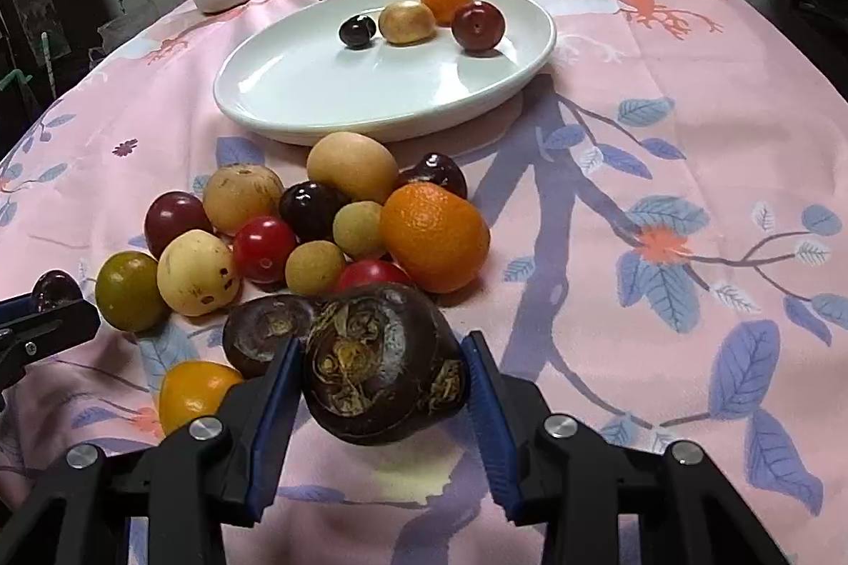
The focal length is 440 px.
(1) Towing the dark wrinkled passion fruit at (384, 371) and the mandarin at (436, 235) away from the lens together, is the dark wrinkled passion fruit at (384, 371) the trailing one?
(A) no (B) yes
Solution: B
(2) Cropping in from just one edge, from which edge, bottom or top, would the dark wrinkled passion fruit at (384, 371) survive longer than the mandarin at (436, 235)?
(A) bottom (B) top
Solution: B
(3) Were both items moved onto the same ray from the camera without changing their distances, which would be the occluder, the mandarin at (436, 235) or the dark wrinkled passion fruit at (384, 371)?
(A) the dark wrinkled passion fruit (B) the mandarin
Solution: A
